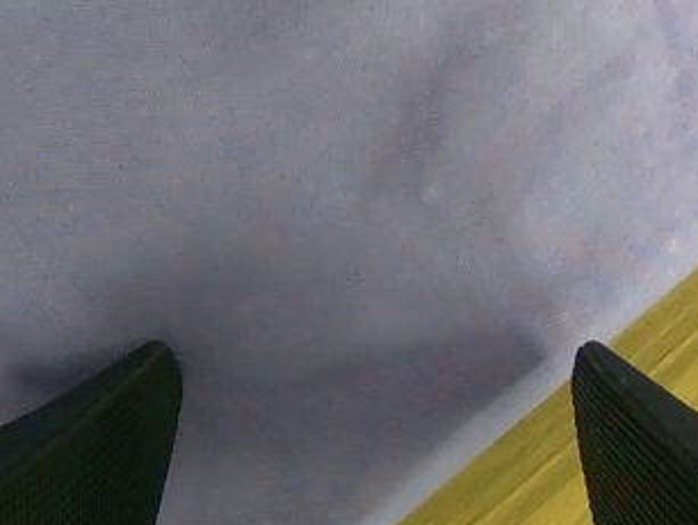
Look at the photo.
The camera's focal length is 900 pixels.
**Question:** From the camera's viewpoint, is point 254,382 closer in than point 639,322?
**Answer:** yep

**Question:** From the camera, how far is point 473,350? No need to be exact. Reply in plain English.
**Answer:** The range from the camera to point 473,350 is 17cm.

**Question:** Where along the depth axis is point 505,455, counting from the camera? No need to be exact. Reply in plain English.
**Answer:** The distance from the camera to point 505,455 is 20cm.

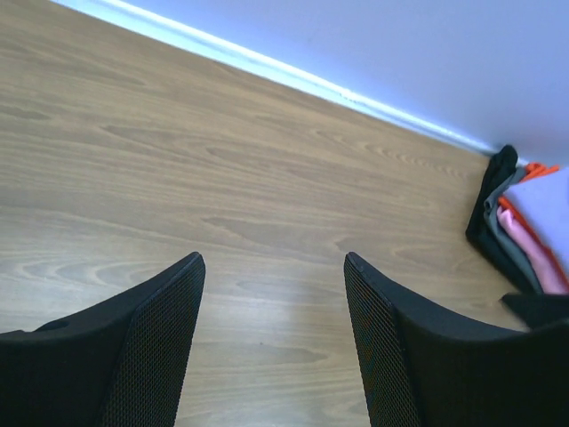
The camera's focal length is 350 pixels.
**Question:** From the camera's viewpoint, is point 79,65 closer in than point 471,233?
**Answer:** yep

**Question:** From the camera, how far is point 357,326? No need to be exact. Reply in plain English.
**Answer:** The range from the camera to point 357,326 is 13cm.

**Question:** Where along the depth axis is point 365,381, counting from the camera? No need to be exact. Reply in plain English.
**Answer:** The distance from the camera to point 365,381 is 12cm.

